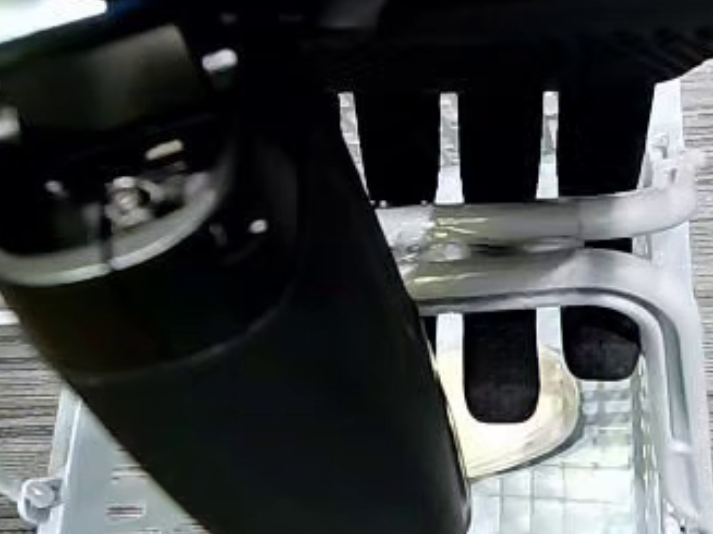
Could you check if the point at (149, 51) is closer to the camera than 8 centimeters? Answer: Yes.
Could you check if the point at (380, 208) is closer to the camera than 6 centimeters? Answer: No.
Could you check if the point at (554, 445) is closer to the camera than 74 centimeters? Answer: Yes.
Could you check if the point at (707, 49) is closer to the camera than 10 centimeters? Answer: Yes.
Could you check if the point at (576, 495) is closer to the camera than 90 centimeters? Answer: Yes.
